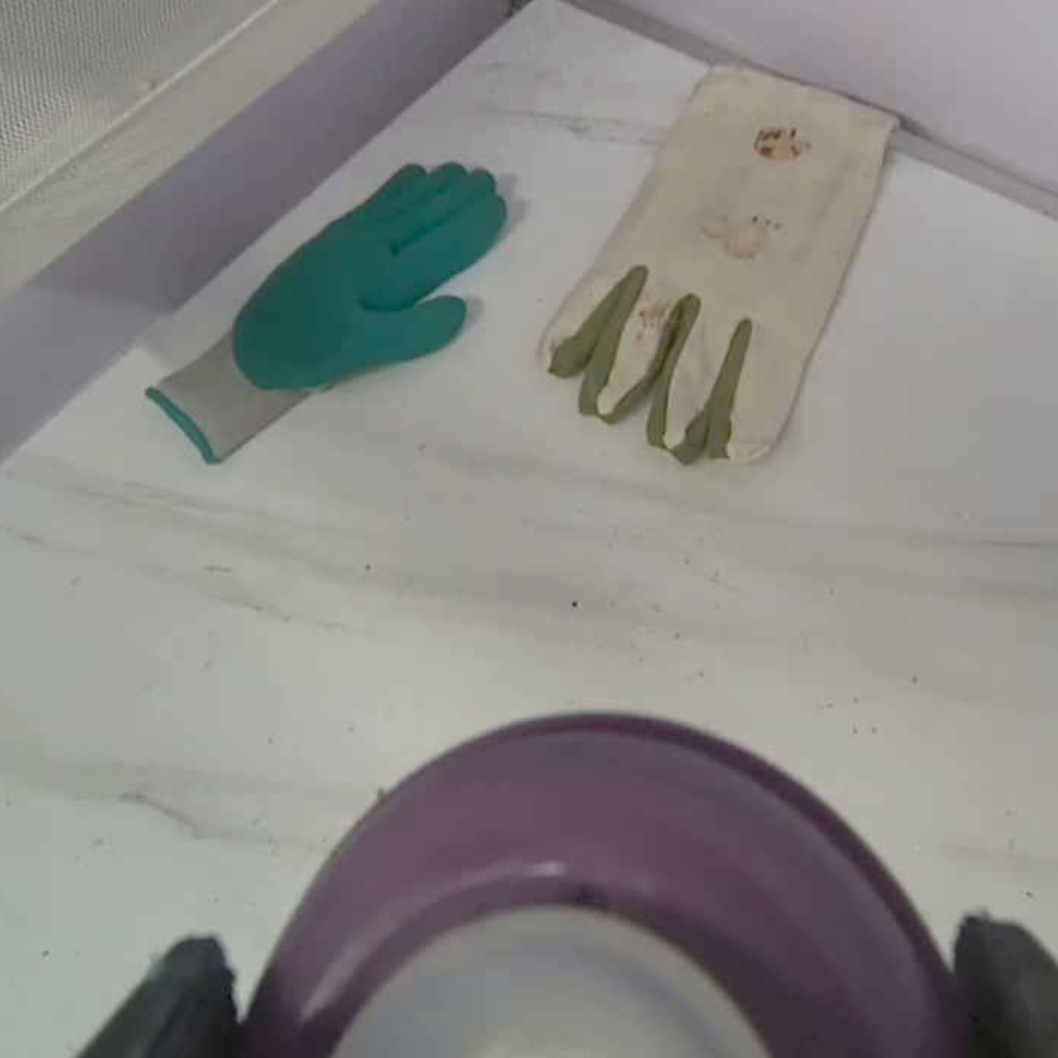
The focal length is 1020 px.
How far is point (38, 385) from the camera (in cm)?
62.1
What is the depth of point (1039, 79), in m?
0.55
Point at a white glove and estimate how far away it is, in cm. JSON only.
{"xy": [692, 322], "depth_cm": 54.8}
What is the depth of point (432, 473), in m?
0.54
